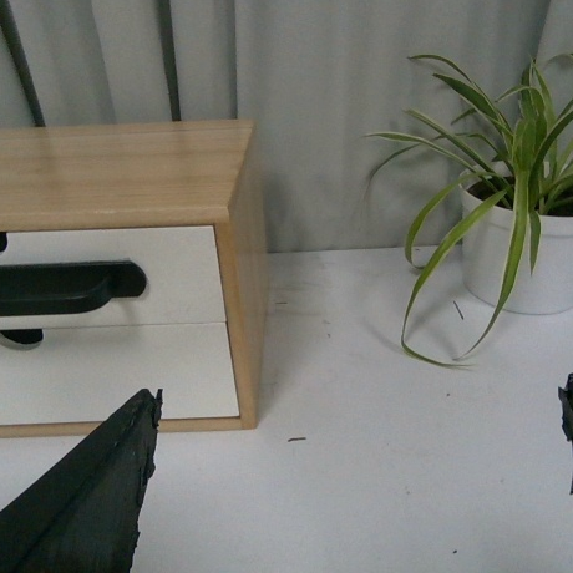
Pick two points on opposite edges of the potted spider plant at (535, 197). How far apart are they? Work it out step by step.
Physical size ≈ 30.1 cm
Edges: (533, 60), (537, 313)
Apparent size = √((537 - 533)² + (313 - 60)²) = 253 px
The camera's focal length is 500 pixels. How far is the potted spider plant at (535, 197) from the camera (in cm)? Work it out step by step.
Depth = focal length · physical size / apparent size = 500 · 30.1 / 253 = 59.5 cm
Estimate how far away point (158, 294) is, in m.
0.363
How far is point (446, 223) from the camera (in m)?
0.726
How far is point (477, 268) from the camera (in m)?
0.603
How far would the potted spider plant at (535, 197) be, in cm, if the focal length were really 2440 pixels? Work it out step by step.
Depth = focal length · physical size / apparent size = 2440 · 30.1 / 253 = 290.3 cm
